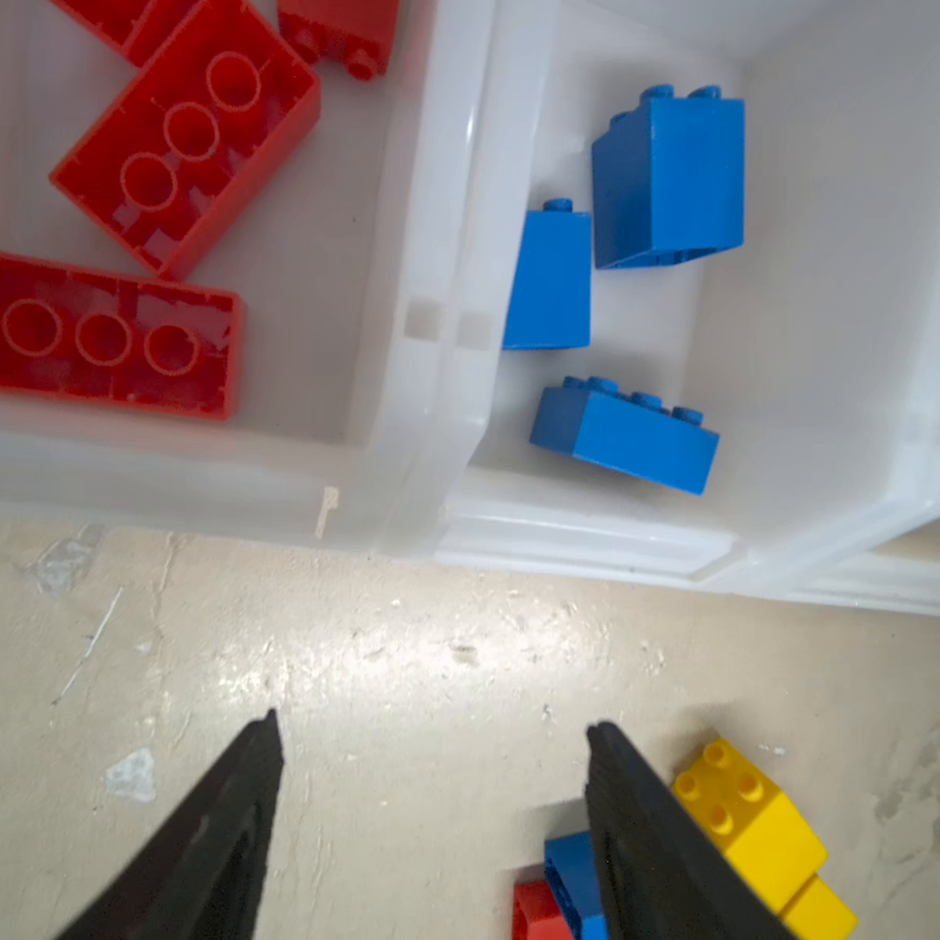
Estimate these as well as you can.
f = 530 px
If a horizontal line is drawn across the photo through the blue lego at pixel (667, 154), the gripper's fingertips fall below it.
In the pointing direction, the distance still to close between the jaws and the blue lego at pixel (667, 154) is 10.6cm.
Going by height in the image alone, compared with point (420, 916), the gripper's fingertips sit higher.
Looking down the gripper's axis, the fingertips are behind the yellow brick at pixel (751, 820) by 5.2cm.
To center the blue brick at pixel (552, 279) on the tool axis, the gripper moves 3.9cm to the right and 6.0cm up.
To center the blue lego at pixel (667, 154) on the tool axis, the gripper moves 6.9cm to the right and 9.2cm up.
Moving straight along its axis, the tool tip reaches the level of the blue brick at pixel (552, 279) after 10.5cm.
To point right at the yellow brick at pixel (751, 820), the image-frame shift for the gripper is down.
